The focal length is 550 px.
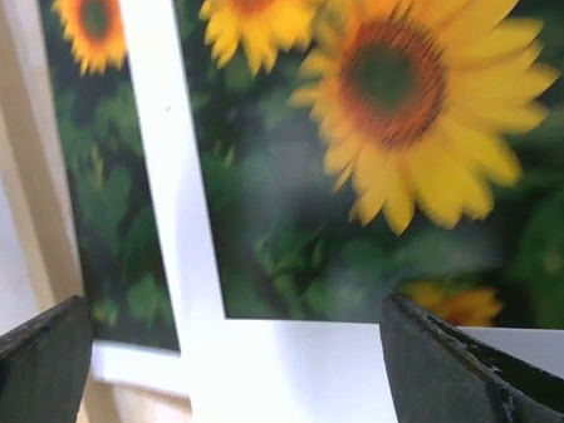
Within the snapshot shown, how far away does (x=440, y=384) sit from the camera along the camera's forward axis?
0.11m

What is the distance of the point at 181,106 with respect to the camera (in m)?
0.19

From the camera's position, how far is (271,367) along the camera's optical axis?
18.1 cm

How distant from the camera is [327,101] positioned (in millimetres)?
155

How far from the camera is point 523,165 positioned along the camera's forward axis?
0.13 m

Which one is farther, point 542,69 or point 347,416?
point 347,416

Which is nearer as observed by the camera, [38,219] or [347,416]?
[347,416]

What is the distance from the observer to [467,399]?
0.09m

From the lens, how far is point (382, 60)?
14.4 cm

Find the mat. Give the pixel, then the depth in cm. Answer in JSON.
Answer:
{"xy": [322, 393], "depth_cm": 17.1}

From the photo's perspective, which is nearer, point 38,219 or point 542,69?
point 542,69

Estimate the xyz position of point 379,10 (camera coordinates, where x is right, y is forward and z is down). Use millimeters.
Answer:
(25, 143, -52)

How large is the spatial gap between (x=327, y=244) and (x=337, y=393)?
0.156 ft

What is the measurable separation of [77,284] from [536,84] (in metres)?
0.20

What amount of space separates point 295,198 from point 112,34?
0.10 meters

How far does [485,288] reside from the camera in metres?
0.14

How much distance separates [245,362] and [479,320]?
8.3cm

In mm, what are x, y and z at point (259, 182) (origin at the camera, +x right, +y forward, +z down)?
(-7, 173, -9)
